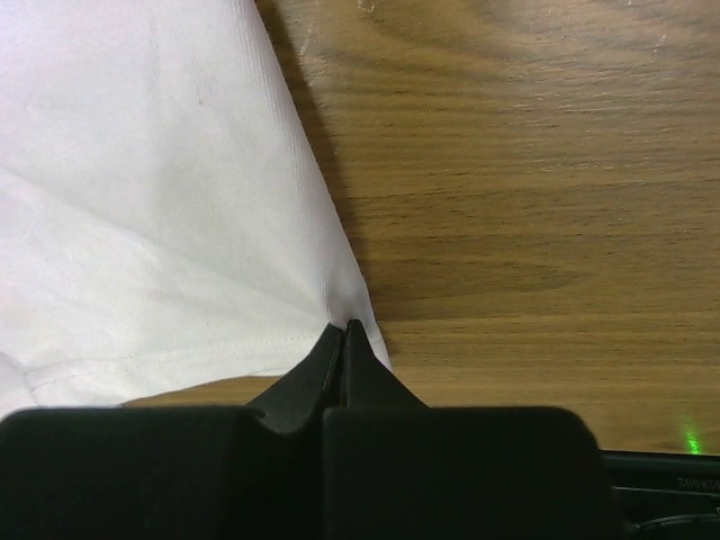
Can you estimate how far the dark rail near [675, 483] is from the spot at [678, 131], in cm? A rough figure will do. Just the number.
19
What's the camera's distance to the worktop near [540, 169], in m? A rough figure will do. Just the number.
0.11
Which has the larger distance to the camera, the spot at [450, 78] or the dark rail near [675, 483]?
dark rail near [675, 483]
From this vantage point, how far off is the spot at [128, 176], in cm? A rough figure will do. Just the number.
12
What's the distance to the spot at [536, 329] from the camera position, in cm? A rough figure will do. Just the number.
15
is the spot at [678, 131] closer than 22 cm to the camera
yep
